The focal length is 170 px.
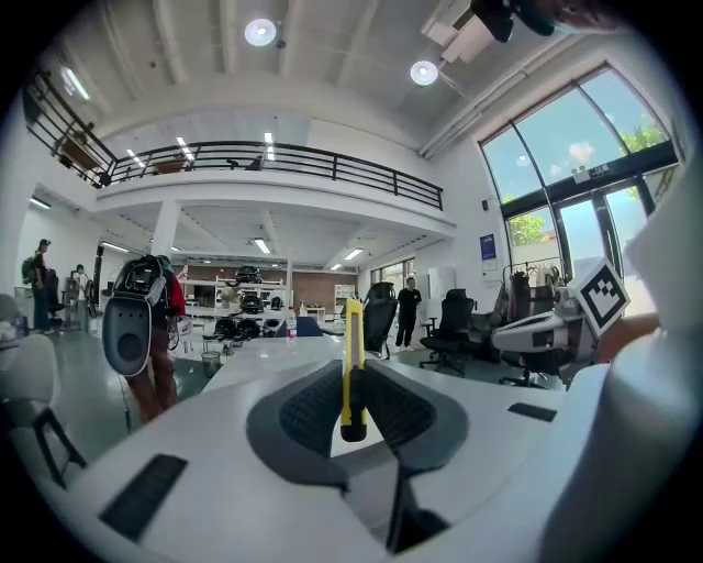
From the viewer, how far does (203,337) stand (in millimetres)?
1741

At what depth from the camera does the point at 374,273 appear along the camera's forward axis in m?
5.64

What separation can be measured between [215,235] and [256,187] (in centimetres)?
263.5

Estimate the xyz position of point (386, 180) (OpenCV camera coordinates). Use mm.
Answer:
(706, -2020, 2991)

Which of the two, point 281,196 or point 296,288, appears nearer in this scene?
point 281,196

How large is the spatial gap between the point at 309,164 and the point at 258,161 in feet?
2.89

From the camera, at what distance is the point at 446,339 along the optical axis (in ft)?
6.64

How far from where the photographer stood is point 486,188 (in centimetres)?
244.5

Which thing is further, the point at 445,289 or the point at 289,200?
the point at 445,289

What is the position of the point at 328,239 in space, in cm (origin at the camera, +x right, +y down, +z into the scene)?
(-58.1, -111.6, 427.7)

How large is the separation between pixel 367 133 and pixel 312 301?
4.84 meters

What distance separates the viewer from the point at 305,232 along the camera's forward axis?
12.581 ft

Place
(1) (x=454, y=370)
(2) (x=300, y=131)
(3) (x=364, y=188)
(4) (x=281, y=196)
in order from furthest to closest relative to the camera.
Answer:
(2) (x=300, y=131)
(3) (x=364, y=188)
(4) (x=281, y=196)
(1) (x=454, y=370)

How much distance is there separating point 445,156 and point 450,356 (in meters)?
4.47

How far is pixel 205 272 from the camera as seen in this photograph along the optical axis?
420.1 centimetres

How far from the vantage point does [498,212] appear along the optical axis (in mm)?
2303

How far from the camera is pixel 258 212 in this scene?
2.80 m

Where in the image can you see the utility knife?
(352,357)
